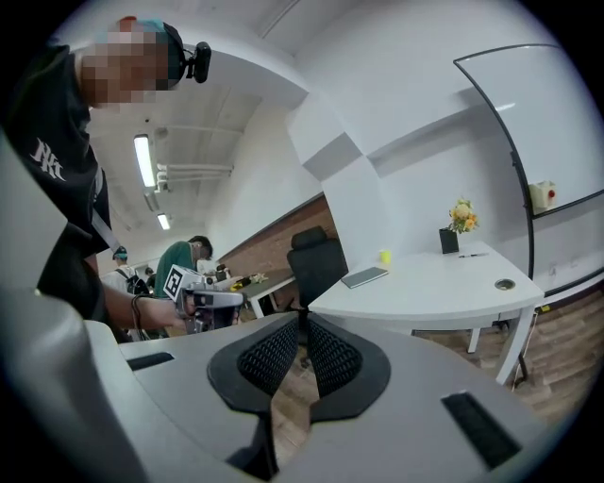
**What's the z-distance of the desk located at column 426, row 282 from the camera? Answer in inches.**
Somewhere near 16.5 in.

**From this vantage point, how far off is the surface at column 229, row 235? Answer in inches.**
Estimated at 114.8 in.

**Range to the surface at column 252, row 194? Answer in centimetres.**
Maybe 195.0 cm.

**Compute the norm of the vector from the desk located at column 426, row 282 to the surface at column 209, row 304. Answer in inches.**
Roughly 25.9 in in a straight line.

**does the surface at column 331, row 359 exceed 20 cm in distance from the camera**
no

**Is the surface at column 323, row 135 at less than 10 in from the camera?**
no

